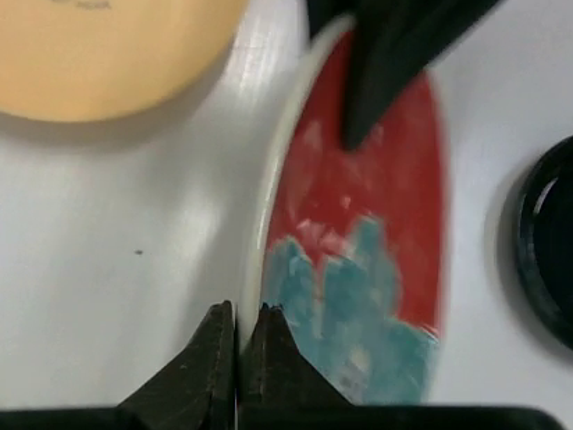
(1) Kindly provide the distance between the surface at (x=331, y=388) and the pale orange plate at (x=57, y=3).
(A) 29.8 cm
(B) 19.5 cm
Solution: A
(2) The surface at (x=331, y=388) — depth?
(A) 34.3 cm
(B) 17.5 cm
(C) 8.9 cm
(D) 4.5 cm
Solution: C
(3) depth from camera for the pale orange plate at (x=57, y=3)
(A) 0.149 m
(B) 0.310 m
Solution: B
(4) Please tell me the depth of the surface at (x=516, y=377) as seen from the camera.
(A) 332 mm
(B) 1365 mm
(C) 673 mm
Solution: A
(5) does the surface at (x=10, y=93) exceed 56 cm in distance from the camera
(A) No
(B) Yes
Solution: A
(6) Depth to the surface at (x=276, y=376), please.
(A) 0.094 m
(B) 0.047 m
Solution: A
